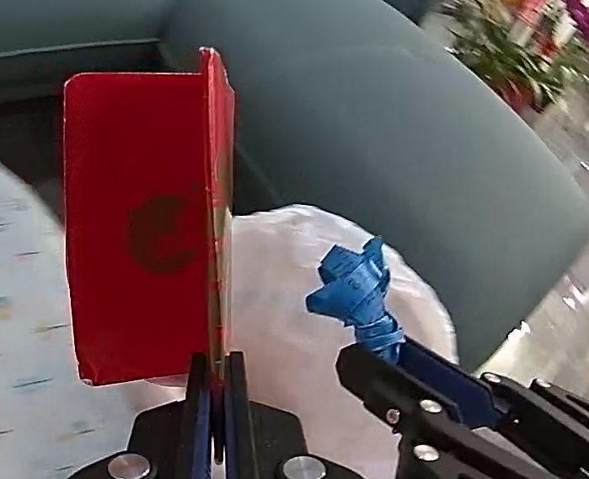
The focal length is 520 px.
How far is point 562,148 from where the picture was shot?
11.936ft

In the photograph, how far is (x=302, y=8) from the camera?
0.923m

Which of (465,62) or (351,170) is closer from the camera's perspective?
(351,170)

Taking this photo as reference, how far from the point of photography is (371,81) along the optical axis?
0.823m

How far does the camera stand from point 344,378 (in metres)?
0.189

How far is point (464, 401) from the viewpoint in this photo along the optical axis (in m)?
0.181

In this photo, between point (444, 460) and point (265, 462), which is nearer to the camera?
point (265, 462)

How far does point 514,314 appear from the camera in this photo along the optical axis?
70.9 centimetres

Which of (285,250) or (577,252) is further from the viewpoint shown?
(577,252)

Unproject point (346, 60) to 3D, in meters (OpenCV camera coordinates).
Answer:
(0.094, -0.299, 0.839)

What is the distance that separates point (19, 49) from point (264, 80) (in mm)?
382

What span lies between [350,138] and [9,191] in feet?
1.532

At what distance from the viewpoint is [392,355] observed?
20.1cm

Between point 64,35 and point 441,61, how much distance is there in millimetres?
760

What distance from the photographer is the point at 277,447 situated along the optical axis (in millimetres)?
89

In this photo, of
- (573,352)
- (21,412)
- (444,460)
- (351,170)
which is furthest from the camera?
(573,352)

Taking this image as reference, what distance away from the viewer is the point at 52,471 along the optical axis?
25.1 centimetres

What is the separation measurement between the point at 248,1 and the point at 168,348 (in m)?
0.856

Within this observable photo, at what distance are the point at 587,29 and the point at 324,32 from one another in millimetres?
1639

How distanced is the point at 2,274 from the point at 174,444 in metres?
0.286

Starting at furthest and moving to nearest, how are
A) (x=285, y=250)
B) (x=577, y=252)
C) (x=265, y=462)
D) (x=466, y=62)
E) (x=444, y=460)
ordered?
(x=466, y=62), (x=577, y=252), (x=285, y=250), (x=444, y=460), (x=265, y=462)

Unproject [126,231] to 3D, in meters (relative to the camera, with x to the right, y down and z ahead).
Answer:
(-0.042, -0.002, 0.127)

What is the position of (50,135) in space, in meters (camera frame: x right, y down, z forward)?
(-0.518, -0.225, 1.009)
